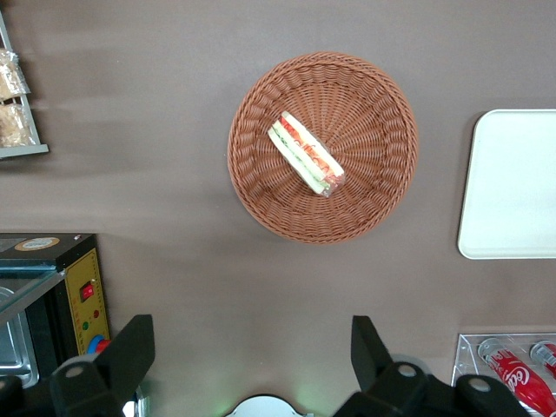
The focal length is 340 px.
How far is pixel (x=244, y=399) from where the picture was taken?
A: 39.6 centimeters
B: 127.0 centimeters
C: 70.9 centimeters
C

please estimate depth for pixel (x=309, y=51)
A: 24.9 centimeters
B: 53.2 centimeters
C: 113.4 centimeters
B

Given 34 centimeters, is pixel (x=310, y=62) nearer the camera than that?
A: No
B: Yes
A

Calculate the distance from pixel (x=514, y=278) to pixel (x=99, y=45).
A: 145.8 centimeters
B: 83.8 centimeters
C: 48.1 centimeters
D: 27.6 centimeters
B

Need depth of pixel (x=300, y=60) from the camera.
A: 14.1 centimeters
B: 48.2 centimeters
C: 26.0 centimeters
B

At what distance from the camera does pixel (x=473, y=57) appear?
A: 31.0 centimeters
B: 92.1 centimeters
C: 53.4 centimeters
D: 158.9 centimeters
C

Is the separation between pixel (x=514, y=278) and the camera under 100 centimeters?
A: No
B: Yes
B

